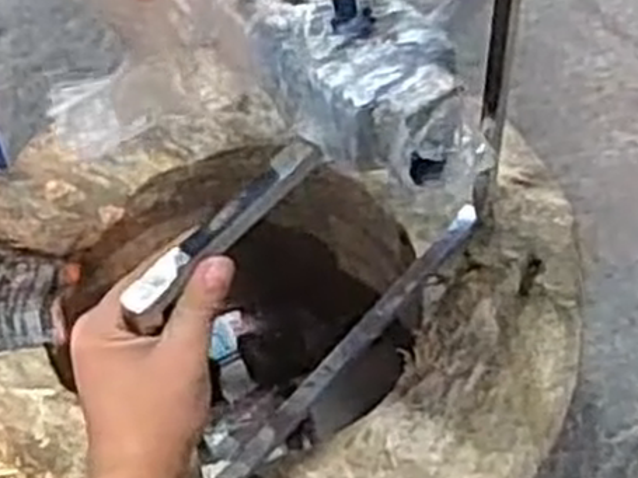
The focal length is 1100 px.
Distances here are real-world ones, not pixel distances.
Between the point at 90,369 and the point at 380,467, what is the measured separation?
0.293m

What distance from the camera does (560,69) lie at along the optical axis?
158.7cm

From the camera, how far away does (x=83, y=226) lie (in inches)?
37.21

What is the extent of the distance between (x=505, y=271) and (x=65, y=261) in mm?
361

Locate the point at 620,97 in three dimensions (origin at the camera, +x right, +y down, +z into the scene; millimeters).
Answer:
(421, -197, 1541)

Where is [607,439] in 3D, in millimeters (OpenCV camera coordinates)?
(316, 220, 1189)

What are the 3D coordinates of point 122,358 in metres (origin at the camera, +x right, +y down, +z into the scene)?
(-0.099, 0.060, 0.552)

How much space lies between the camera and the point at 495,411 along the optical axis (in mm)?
810

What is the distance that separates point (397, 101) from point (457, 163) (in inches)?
1.80

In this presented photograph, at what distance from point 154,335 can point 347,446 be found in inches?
10.77

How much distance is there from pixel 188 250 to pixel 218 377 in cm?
52.8

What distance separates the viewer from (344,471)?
2.542ft

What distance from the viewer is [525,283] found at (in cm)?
87.9

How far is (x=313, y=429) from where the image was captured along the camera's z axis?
39.97 inches

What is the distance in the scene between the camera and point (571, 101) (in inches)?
60.62

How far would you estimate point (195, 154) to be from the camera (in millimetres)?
977

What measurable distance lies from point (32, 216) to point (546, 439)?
471 mm

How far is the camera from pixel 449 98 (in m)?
0.557
